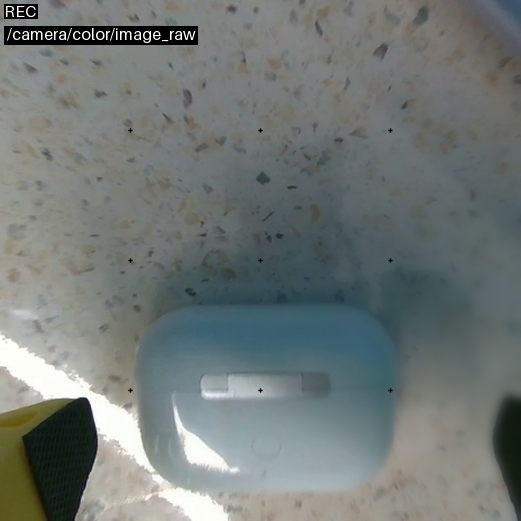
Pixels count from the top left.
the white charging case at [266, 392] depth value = 4 inches
